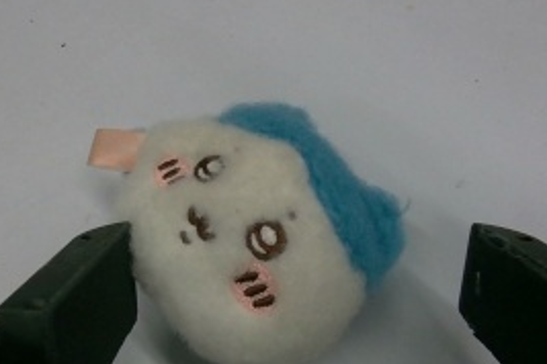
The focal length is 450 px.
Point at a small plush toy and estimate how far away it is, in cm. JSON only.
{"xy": [267, 236], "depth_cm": 8.4}
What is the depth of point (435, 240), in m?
0.117
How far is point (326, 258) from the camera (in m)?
0.083
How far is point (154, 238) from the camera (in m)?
0.090
